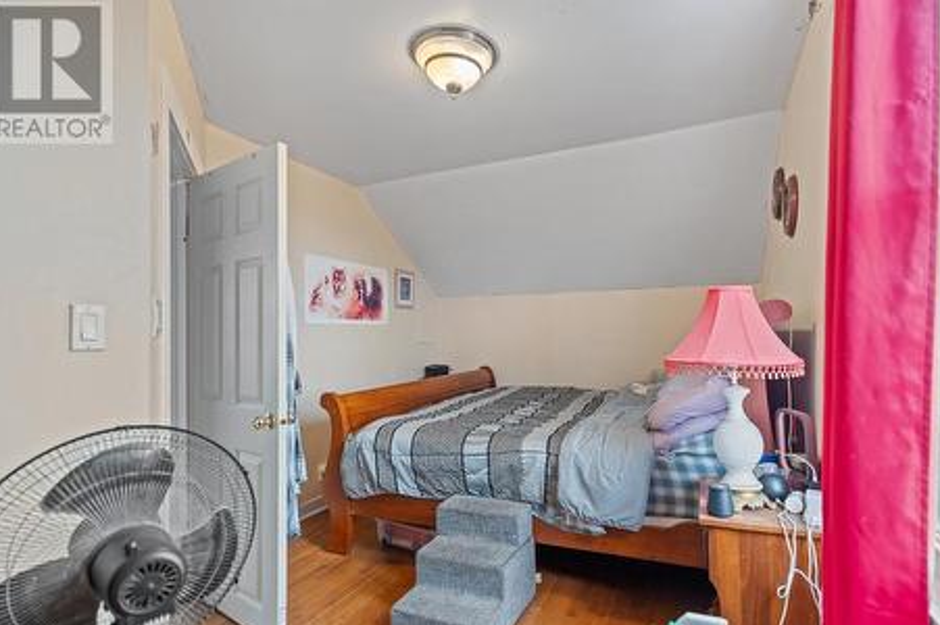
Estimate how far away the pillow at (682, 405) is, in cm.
220.7
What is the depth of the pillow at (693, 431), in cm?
219.2
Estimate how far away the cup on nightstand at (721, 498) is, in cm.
156.2
